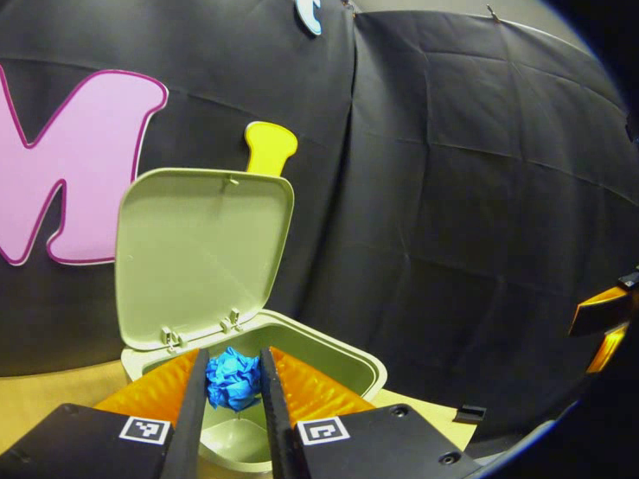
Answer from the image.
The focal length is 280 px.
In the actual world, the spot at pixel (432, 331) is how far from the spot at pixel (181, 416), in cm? 88.5
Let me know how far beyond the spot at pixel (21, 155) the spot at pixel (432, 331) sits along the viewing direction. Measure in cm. 65.9
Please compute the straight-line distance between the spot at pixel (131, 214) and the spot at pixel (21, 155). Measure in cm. 18.9
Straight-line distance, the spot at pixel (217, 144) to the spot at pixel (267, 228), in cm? 22.0
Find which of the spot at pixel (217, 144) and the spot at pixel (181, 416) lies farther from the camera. spot at pixel (217, 144)
